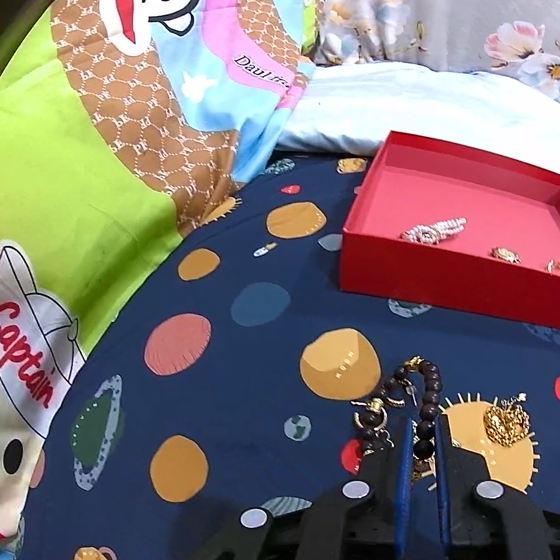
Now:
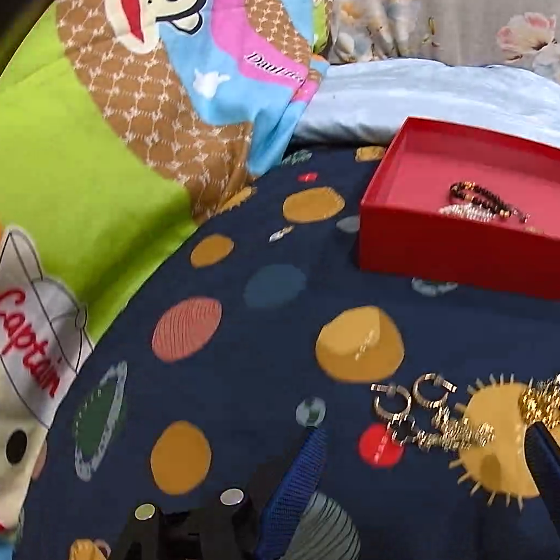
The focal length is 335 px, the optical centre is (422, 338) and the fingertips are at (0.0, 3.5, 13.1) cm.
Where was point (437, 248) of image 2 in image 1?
[412, 274]
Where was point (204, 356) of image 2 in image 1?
[195, 371]
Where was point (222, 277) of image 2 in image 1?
[209, 293]
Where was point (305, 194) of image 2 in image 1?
[288, 208]
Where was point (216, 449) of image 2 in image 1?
[212, 461]
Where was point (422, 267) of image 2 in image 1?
[398, 289]
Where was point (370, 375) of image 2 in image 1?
[350, 393]
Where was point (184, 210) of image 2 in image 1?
[171, 221]
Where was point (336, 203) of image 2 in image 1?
[318, 219]
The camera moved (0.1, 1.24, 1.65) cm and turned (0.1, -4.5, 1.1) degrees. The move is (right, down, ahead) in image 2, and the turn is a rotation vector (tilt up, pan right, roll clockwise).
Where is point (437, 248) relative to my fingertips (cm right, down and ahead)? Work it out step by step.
Same point in image 1: (412, 274)
Lens distortion: small
Corrected for the turn = (412, 274) rotated by (-0.1, 4.5, -1.1) degrees = (437, 275)
Parallax in y = 275 - 248 = 27 px
Pixels from centre = 275 - 338 = -63 px
Depth = (focal length * move down - pixels from centre * move ahead) / parallax = (335 * 1.24 - (-63) * 1.65) / 27 = (415.4 - (-103.95)) / 27 = 519.35 / 27 = 19.2 cm
Right of the camera = (x - centre x) * depth / focal length = (437 - 422) * 19.2 / 335 = 0.9 cm
Down from the camera = (y - centre y) * depth / focal length = (248 - 338) * 19.2 / 335 = -5.2 cm
From the fingertips = (right, down, depth) - fingertips = (0.9, -5.2, 19.2) - (0.0, 3.5, 13.1) = (0.9, -8.7, 6.1) cm
If I closed now, would that point be between the fingertips? no
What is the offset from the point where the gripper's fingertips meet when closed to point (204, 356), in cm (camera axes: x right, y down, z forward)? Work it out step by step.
Same point in image 1: (195, 371)
Lens distortion: too large to triangulate
Depth by eye ~ 15.1 cm
Right of the camera ~ -11.7 cm
Down from the camera ~ 1.0 cm
From the fingertips = (right, down, depth) - fingertips = (-11.7, 1.0, 15.1) - (0.0, 3.5, 13.1) = (-11.7, -2.5, 2.0) cm
If I closed now, would that point be between the fingertips? no
